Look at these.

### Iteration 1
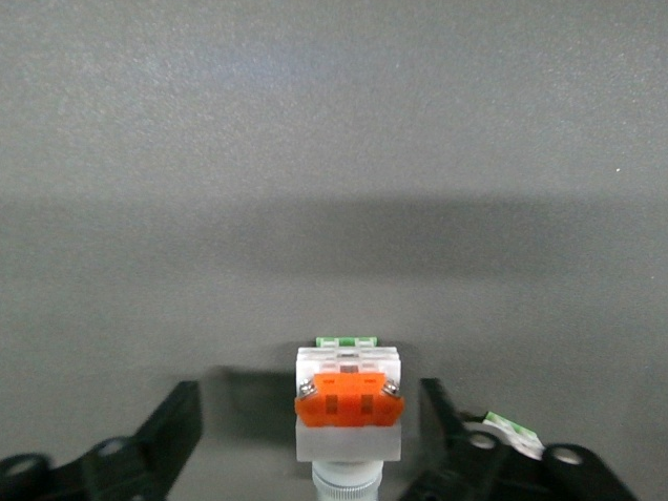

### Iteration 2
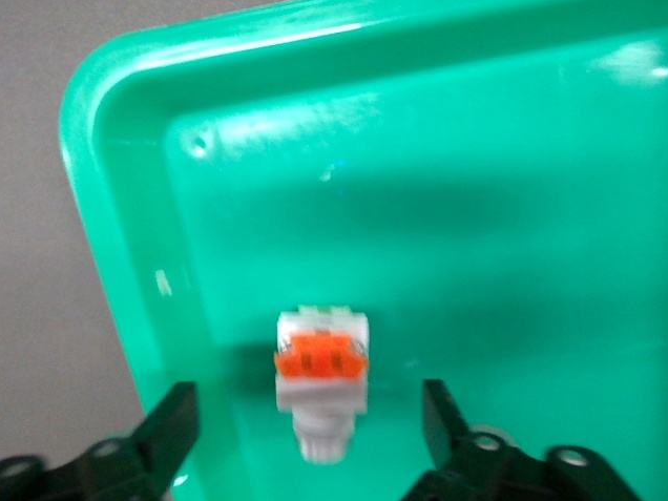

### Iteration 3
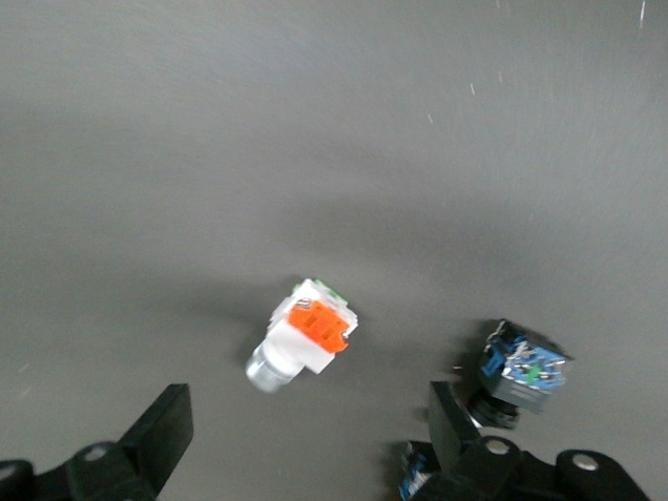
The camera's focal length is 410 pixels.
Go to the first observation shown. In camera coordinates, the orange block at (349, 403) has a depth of one hundred thirty-six millimetres.
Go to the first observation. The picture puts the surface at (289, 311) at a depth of one hundred sixty-one millimetres.
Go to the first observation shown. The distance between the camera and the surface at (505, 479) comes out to ninety-eight millimetres.
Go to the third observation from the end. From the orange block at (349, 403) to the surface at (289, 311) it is forty-three millimetres.
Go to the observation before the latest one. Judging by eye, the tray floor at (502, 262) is one hundred seventy-six millimetres from the camera.
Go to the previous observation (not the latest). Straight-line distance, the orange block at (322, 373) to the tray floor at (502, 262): ninety-one millimetres.
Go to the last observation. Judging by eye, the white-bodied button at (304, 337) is two hundred nineteen millimetres from the camera.
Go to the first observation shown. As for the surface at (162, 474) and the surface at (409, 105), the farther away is the surface at (409, 105).
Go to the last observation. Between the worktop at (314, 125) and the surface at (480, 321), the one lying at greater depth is the surface at (480, 321).
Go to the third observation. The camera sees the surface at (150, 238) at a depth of two hundred thirty millimetres.
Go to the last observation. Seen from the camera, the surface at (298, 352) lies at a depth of two hundred twenty-two millimetres.
